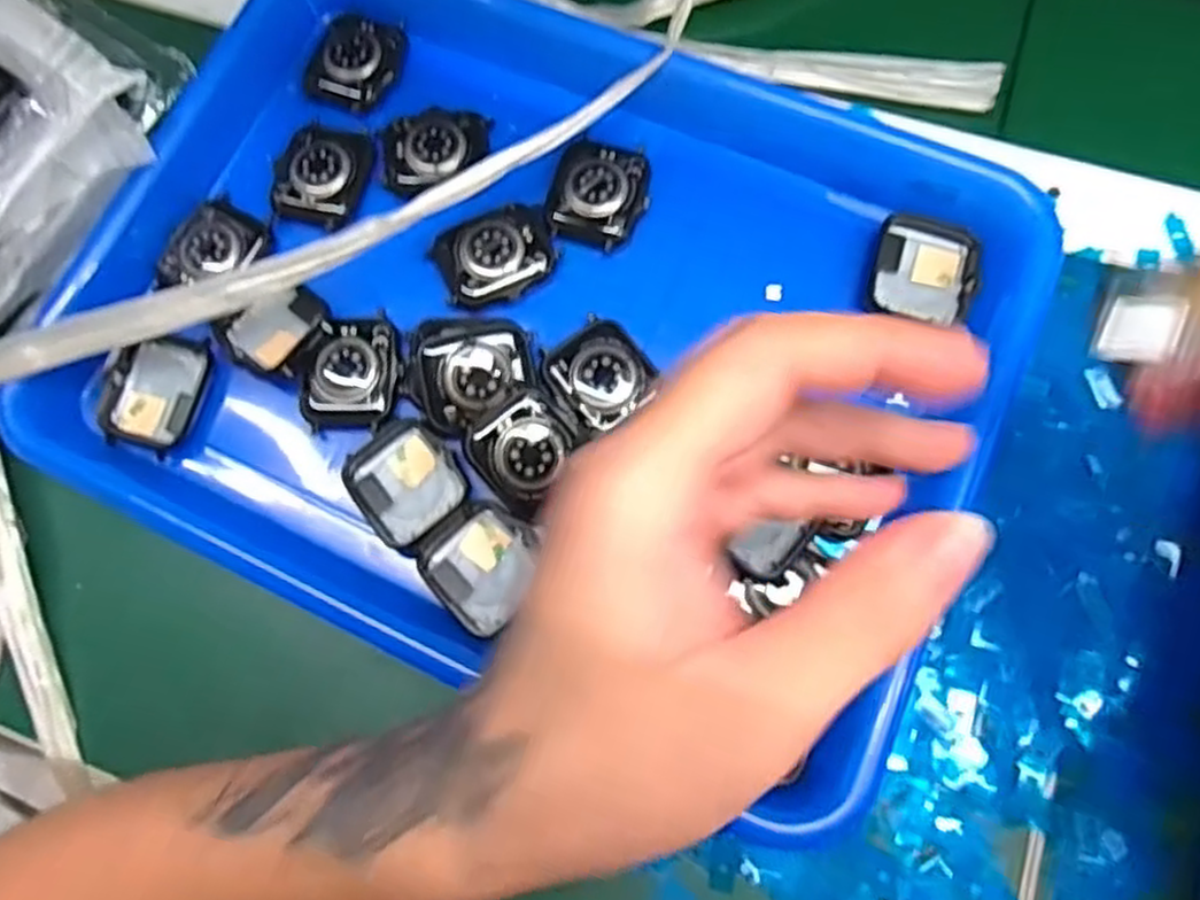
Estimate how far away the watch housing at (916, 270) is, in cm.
32.7
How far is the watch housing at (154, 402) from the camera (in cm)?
33.6
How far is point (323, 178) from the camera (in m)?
0.351
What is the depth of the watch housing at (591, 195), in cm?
34.7
